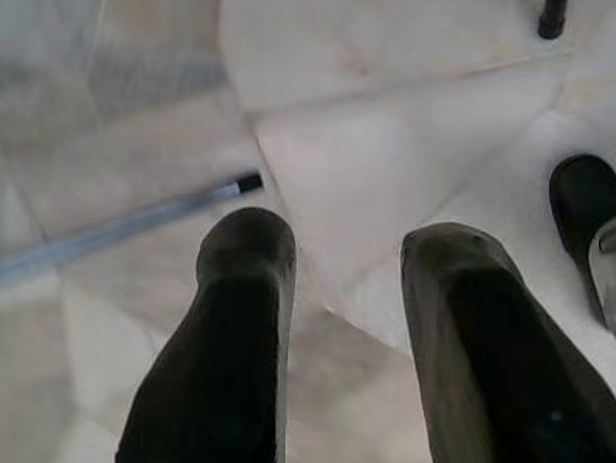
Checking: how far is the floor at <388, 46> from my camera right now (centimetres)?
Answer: 59.9 centimetres
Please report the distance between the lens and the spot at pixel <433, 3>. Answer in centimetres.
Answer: 58.0 centimetres
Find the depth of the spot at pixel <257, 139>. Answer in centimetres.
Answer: 64.7 centimetres
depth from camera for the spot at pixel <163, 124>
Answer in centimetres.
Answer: 66.5 centimetres
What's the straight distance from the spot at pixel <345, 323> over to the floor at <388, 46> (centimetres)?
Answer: 31.2 centimetres
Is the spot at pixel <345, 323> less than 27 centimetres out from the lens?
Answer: no
